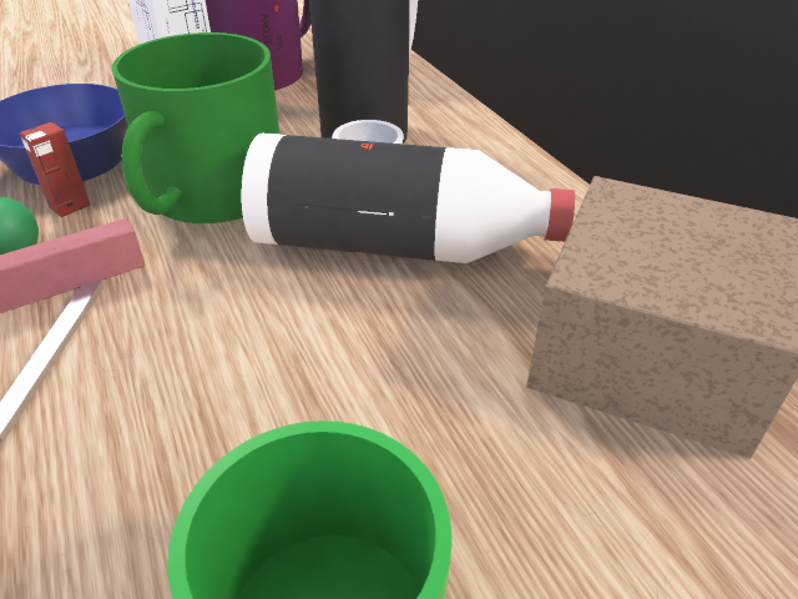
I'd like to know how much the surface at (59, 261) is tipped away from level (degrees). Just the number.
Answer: 89
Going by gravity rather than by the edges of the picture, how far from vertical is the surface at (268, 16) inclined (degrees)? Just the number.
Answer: 0
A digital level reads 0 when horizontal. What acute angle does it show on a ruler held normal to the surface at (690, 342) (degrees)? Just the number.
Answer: 0
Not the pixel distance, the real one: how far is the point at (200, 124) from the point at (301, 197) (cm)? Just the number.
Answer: 8
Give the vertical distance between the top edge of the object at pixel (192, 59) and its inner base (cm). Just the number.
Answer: 8
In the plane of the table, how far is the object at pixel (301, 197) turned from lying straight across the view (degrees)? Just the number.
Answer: 9
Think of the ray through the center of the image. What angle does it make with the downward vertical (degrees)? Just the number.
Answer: 49
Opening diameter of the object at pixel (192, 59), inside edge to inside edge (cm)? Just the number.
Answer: 9
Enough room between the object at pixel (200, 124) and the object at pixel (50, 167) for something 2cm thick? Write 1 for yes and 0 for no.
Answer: 1
